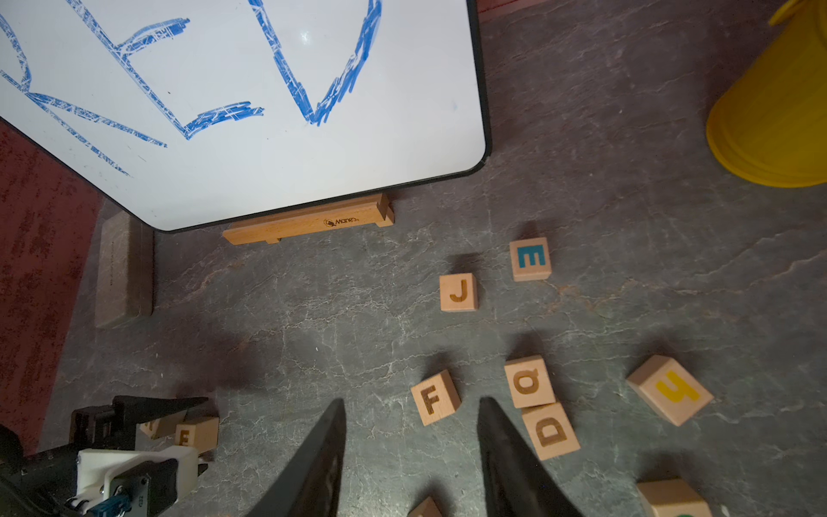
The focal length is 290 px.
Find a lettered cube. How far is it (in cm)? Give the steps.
Position in the image: (529, 382)
Edges: (509, 387), (548, 377)
Span in pixels = √((548 − 509)² + (387 − 377)²) = 40 px
Actual span ≈ 3.0 cm
Distance = focal length × actual span ÷ span in pixels = 290 × 3.0 ÷ 40 = 21.8 cm
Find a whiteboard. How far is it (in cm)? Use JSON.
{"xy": [268, 169], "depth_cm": 27.1}
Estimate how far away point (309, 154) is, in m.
0.253
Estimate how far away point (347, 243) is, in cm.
33.6
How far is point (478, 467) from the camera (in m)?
0.245
